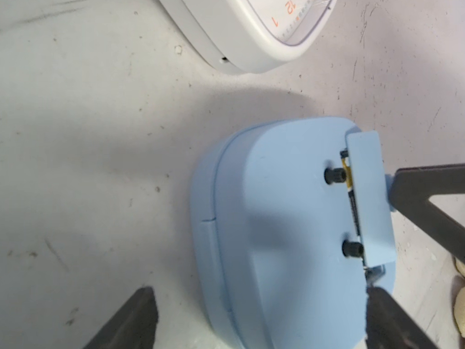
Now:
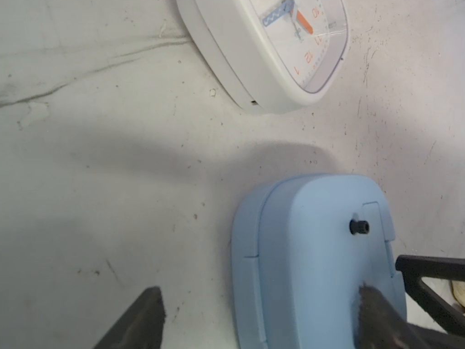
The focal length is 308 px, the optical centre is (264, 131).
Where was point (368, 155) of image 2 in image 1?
[364, 121]
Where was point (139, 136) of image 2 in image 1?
[85, 99]
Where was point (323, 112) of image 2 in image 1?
[312, 74]
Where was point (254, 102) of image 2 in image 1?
[225, 59]
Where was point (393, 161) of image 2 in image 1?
[392, 128]
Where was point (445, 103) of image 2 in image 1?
[451, 67]
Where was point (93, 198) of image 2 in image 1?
[26, 170]
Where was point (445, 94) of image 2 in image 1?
[452, 57]
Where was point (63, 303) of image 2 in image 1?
out of view
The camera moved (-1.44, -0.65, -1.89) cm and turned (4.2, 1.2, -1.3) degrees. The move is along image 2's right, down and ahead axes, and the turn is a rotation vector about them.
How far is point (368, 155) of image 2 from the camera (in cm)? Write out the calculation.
Same point in image 1: (364, 121)
Lens distortion: small
Corrected for the turn = (364, 121) rotated by (-4.2, -1.2, 1.3) degrees = (357, 146)
Disparity in x = 357 - 368 = -11 px
Pixels from centre = 357 - 264 = 93 px
Depth = (focal length * move right - pixels from centre * move ahead) / disparity = (308 * (-1.44) - 93 * (-1.89)) / (-11) = (-443.52 - (-175.77)) / (-11) = -267.75 / (-11) = 24.3 cm
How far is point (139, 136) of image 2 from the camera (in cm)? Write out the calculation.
Same point in image 1: (85, 99)
Lens distortion: small
Corrected for the turn = (85, 99) rotated by (-4.2, -1.2, 1.3) degrees = (78, 117)
Disparity in x = 78 - 139 = -61 px
Pixels from centre = 78 - 264 = -186 px
Depth = (focal length * move right - pixels from centre * move ahead) / disparity = (308 * (-1.44) - (-186) * (-1.89)) / (-61) = (-443.52 - 351.54) / (-61) = -795.06 / (-61) = 13.0 cm
